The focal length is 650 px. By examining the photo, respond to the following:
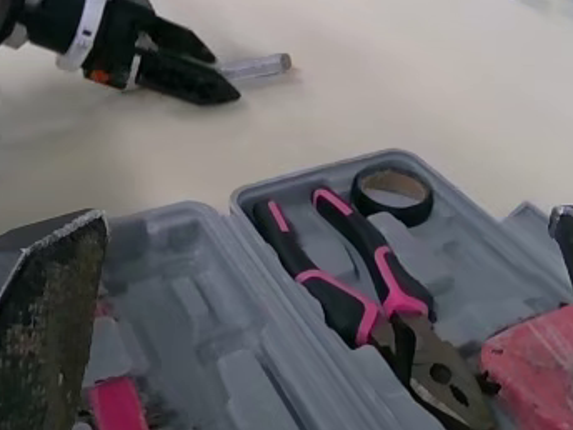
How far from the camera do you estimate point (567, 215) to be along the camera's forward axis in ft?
0.329

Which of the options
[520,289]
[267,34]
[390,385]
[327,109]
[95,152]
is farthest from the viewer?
[267,34]

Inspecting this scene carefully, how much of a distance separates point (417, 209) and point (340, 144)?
0.099 meters

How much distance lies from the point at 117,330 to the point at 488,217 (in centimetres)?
18.8

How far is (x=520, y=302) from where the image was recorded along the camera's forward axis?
0.297 meters

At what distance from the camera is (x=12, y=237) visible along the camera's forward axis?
0.079 metres

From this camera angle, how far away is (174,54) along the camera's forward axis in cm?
43.4

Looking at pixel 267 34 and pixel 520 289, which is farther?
pixel 267 34

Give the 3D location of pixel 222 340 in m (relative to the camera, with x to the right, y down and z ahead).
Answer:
(-0.027, 0.051, 0.271)

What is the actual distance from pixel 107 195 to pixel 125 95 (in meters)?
0.112

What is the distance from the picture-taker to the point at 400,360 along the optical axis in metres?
0.264

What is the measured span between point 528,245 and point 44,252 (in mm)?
282

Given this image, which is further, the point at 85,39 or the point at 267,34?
the point at 267,34

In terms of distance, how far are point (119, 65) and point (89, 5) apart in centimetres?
4.2

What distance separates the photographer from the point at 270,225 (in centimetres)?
31.6

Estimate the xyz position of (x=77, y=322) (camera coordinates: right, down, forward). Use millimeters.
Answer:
(-28, 14, 87)

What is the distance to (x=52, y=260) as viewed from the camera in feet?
0.261

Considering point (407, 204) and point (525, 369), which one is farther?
point (407, 204)

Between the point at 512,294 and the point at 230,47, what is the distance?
0.308 m

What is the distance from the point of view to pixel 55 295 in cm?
8.0

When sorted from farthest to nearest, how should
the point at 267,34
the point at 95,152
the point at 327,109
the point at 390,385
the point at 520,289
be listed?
the point at 267,34 > the point at 327,109 > the point at 95,152 > the point at 520,289 > the point at 390,385

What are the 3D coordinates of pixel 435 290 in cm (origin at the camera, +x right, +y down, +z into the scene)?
(6.5, 3.3, 29.2)

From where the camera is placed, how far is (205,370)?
0.259 metres
